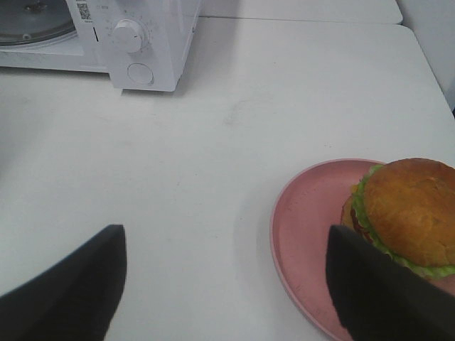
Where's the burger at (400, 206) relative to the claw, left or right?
right
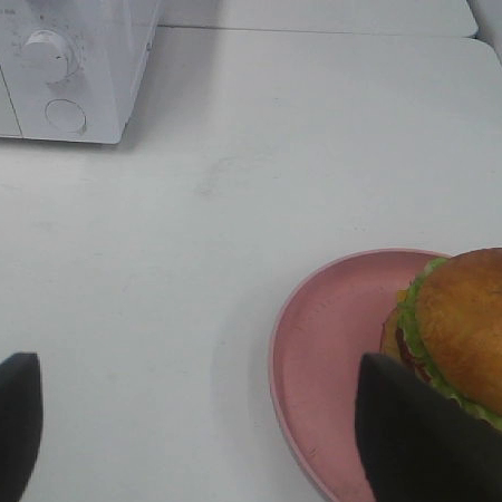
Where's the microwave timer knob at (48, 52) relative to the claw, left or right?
left
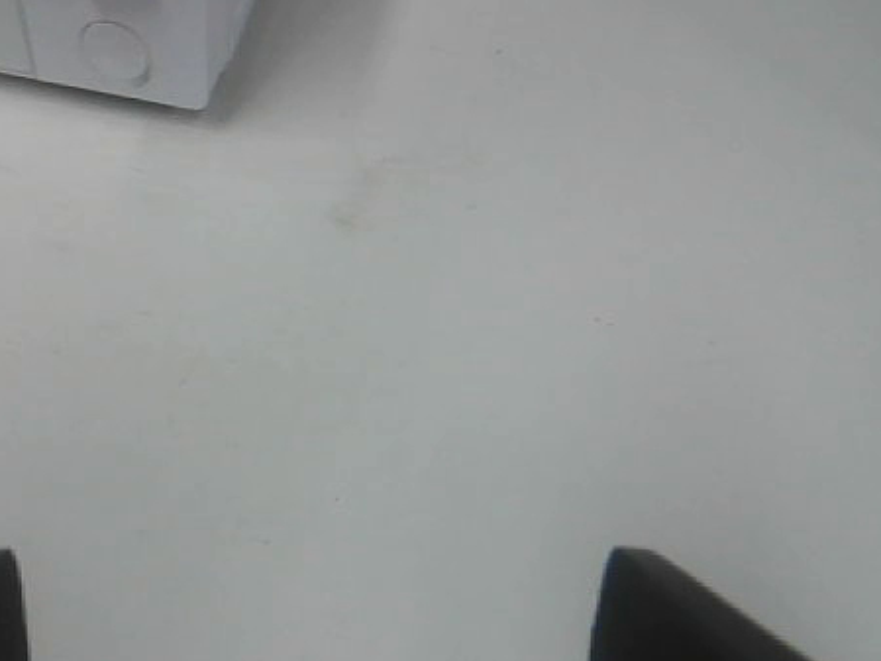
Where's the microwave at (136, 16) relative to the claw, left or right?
left
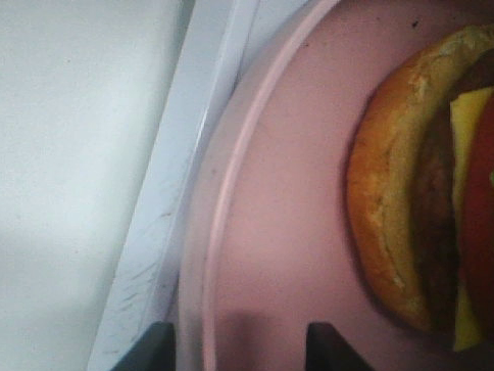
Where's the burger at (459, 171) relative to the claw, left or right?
right
